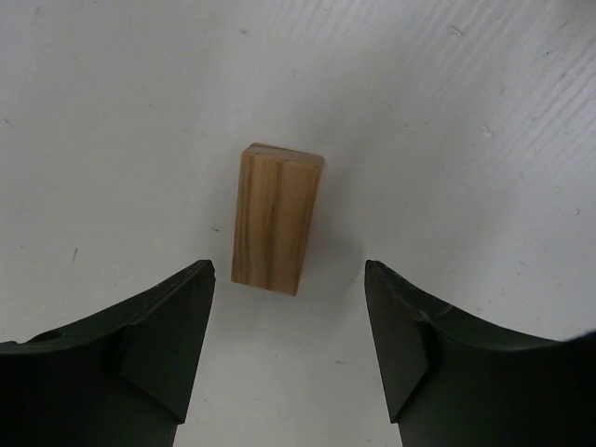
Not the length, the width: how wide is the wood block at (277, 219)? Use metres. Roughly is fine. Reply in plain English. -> Measured across, the wood block at (277, 219) comes to 0.03 m.
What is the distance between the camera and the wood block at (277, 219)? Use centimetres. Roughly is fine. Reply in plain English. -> The wood block at (277, 219) has a depth from the camera of 14 cm.
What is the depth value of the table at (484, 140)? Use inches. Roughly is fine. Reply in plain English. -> The camera is separated from the table at (484, 140) by 5 in.
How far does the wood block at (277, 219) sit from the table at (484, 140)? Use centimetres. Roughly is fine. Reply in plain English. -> The segment joining the table at (484, 140) and the wood block at (277, 219) has a length of 8 cm.
